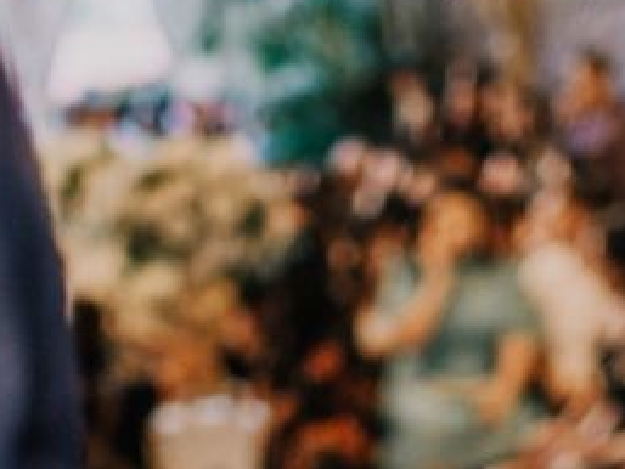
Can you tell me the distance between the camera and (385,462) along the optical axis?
5.98 meters

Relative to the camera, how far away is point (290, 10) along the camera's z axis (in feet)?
30.1

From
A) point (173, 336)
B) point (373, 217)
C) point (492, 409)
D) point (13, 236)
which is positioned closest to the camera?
point (13, 236)

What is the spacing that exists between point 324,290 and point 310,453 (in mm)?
538

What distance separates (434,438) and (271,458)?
1.84 ft

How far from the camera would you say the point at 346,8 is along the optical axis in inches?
379

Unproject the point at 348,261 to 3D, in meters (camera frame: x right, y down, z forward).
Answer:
(0.13, 0.10, 6.56)

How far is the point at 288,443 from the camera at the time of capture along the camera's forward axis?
594cm

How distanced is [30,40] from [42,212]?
11.4 meters

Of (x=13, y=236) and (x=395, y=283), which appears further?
(x=395, y=283)

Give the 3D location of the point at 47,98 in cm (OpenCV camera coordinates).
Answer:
(-159, -82, 1114)

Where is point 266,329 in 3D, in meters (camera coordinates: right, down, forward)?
(-0.15, 0.31, 5.94)

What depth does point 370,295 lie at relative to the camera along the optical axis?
647 centimetres

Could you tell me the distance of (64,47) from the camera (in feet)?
41.4

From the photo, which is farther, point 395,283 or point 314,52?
point 314,52

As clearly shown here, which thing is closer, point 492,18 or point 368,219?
point 368,219

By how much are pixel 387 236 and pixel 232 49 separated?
14.5ft

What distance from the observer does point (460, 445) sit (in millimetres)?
5726

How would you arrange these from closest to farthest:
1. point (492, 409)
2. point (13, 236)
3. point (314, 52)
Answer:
point (13, 236) → point (492, 409) → point (314, 52)

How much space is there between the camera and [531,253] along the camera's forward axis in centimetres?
580

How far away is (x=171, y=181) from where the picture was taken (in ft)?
14.2

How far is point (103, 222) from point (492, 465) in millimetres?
1814

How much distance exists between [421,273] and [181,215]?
68.1 inches
